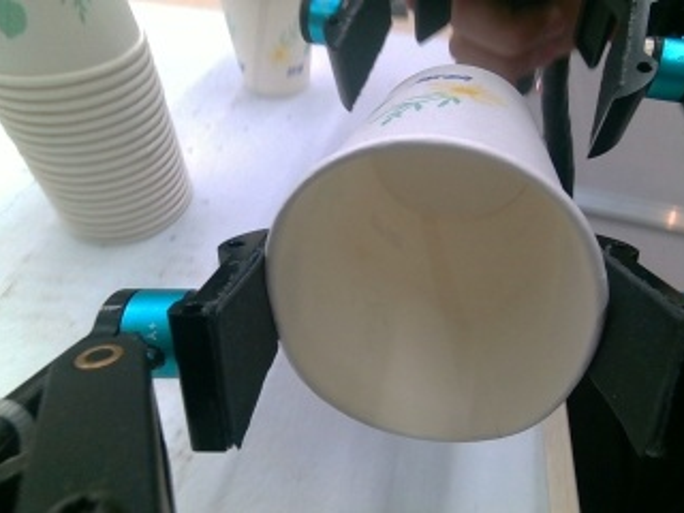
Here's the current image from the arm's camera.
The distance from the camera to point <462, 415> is 9.6 centimetres.
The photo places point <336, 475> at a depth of 18.2 centimetres.
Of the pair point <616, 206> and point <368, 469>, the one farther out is point <616, 206>.
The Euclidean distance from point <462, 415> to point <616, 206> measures 131.8 centimetres.
